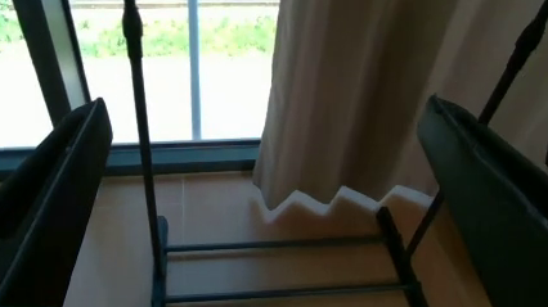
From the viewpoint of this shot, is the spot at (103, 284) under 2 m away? yes
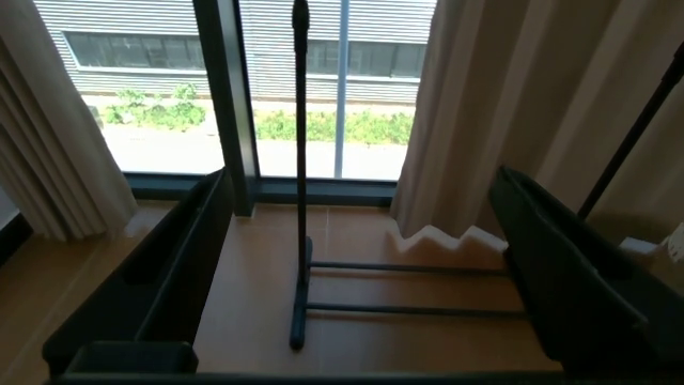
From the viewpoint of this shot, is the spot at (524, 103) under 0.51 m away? no
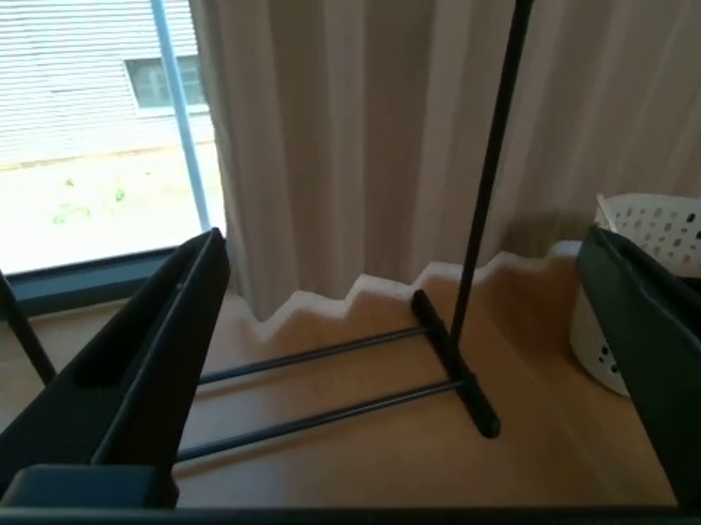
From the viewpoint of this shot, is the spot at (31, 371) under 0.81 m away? no
